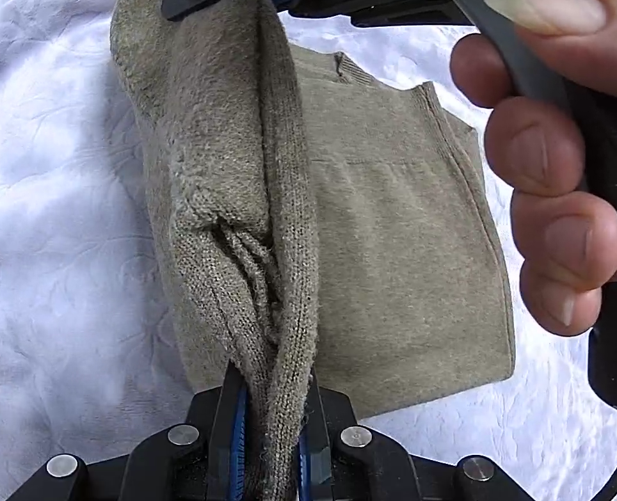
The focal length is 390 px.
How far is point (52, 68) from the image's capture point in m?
0.203

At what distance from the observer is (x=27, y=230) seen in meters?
0.174

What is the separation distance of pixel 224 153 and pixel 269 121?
0.064 feet

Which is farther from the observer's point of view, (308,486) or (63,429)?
(63,429)

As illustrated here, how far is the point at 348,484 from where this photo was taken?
0.067 m

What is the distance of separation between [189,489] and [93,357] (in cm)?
14.7

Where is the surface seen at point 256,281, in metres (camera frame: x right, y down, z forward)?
(-0.014, 0.008, 0.105)

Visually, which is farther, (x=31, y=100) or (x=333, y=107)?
(x=333, y=107)

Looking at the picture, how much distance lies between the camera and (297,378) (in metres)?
0.088

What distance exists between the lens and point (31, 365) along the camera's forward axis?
0.161 m

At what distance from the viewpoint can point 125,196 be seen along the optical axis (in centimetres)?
20.4

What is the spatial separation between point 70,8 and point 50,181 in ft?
0.488

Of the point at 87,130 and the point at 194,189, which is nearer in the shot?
the point at 194,189

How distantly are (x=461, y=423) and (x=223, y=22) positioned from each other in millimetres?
298

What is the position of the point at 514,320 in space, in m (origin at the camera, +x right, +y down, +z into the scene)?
(0.194, 0.064, 0.330)

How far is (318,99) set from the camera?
271 millimetres

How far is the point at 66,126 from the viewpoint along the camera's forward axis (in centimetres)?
19.7

